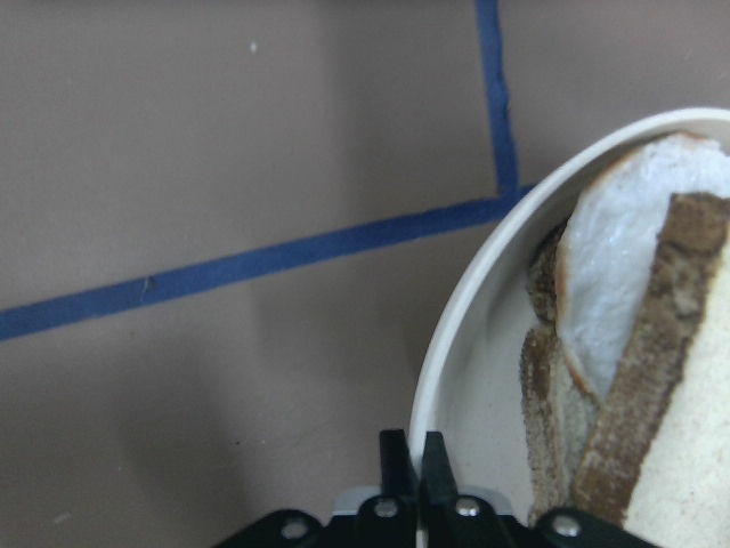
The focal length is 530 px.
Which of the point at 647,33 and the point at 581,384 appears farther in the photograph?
the point at 647,33

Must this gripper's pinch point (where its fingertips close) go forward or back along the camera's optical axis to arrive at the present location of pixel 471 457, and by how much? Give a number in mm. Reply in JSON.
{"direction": "forward", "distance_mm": 30}

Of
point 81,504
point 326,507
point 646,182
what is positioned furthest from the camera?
point 326,507

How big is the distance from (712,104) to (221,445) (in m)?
0.25

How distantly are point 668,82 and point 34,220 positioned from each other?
248 mm

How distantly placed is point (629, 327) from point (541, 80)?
10.2cm

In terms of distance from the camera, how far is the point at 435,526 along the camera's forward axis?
0.11 meters

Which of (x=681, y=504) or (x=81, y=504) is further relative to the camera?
(x=81, y=504)

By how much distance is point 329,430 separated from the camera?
0.21 m

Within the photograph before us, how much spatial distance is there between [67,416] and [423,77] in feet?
0.58

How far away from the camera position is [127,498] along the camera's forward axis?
19.7 centimetres

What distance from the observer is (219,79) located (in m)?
0.18

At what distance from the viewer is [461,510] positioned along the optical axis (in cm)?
11.1

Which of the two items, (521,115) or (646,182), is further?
(521,115)

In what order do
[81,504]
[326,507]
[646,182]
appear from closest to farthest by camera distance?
[646,182] → [81,504] → [326,507]

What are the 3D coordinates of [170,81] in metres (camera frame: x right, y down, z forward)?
(-0.066, -0.065, 0.176)

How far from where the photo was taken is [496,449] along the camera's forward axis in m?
0.20

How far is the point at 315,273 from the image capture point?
19.8 centimetres

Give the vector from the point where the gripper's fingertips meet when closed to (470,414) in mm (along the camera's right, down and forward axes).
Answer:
(25, -7, 32)

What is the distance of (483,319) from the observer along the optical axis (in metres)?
0.19

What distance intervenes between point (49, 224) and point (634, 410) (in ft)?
0.65

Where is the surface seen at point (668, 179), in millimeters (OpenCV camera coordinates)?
(95, -30, 167)

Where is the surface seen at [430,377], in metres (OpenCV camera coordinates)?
(0.019, 0.031, 0.163)

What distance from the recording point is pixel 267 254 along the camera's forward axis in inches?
7.61

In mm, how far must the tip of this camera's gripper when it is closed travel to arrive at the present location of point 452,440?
33

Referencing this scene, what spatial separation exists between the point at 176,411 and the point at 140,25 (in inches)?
5.25

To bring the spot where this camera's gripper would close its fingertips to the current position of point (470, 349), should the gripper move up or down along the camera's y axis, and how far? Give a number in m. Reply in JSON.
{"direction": "up", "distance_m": 0.031}
